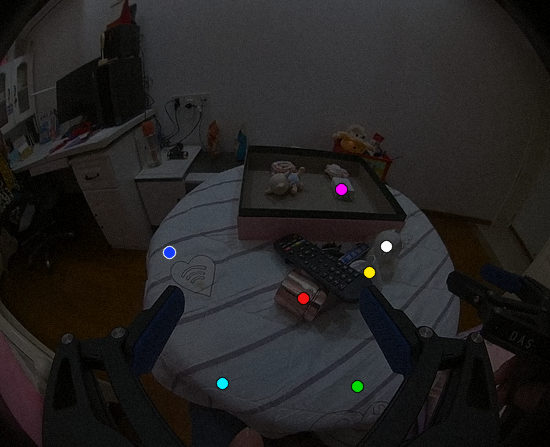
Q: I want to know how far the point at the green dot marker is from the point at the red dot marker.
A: ~12.4 cm
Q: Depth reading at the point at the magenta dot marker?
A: ~40.5 cm
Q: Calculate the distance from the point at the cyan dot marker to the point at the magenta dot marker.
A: ~38.4 cm
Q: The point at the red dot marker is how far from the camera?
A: ~21.8 cm
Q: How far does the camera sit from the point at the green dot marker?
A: ~16.8 cm
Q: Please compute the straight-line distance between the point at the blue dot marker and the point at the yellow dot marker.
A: ~27.7 cm
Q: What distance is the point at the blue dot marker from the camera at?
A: ~28.9 cm
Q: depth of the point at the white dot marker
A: ~25.9 cm
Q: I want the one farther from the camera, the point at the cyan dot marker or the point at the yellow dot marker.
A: The point at the yellow dot marker
